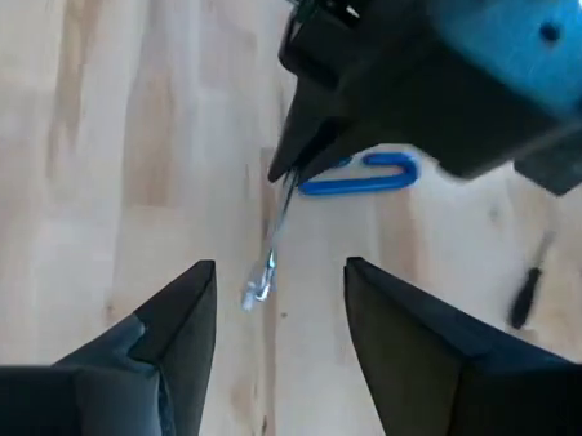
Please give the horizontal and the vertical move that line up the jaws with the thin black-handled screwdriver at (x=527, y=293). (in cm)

Correction is 20.8 centimeters to the right and 12.2 centimeters down.

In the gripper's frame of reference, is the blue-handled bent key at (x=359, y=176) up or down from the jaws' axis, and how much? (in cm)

The gripper's vertical error to the blue-handled bent key at (x=359, y=176), expressed in its own frame, is 3.2 centimeters down.

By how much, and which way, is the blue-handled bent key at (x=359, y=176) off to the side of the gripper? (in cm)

I'd say 7.3 centimeters to the right.

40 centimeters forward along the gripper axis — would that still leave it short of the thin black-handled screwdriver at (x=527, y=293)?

No.

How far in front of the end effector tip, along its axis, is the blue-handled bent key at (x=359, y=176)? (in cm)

Looks like 19.8 centimeters.

